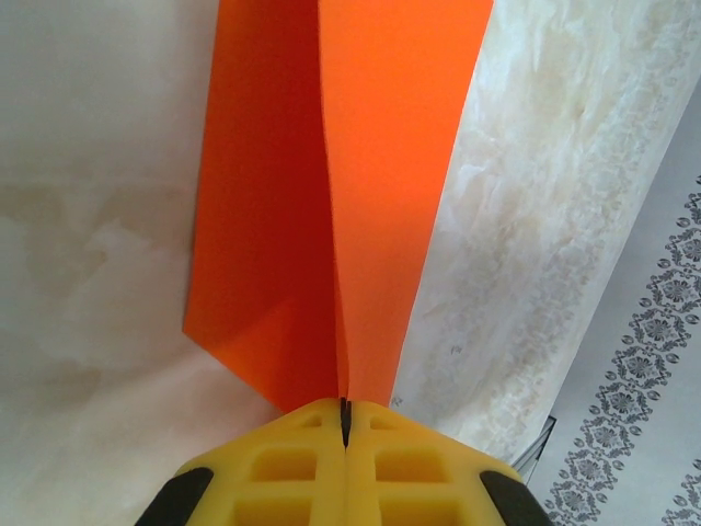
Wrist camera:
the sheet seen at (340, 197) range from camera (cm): 10.8
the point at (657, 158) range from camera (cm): 50.0
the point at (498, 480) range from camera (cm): 6.1
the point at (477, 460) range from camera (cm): 6.6
